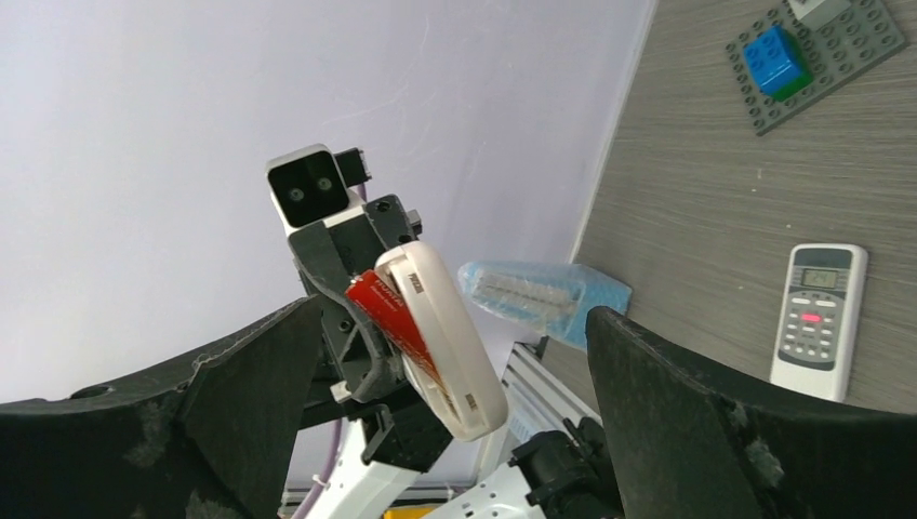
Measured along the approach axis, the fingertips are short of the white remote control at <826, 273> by 0.16 meters.
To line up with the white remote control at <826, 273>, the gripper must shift right.
